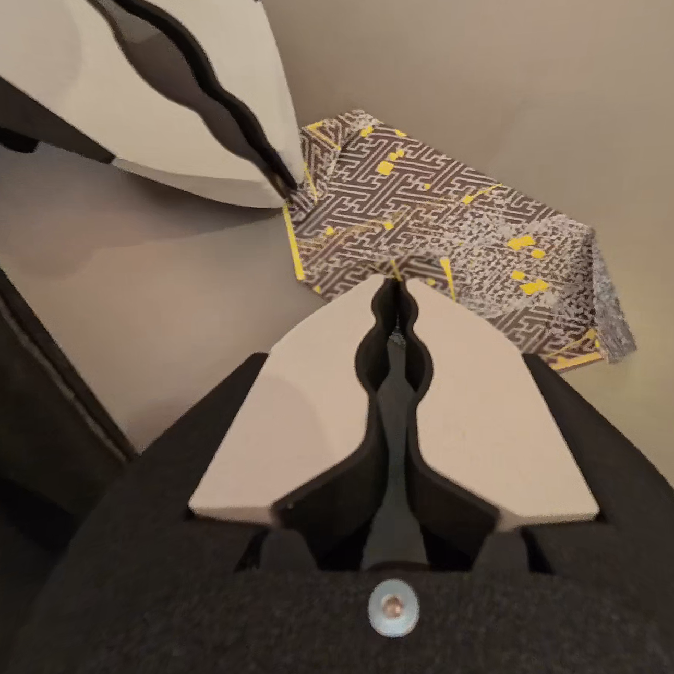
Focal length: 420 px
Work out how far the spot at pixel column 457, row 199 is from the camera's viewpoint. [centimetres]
15.2 cm
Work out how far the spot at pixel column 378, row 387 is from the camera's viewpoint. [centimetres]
14.9 cm
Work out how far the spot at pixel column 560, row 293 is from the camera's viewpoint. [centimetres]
14.1 cm
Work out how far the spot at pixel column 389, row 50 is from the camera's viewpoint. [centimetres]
16.5 cm
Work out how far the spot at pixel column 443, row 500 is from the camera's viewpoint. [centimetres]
6.8 cm
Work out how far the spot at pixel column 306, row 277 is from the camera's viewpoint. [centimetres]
15.9 cm
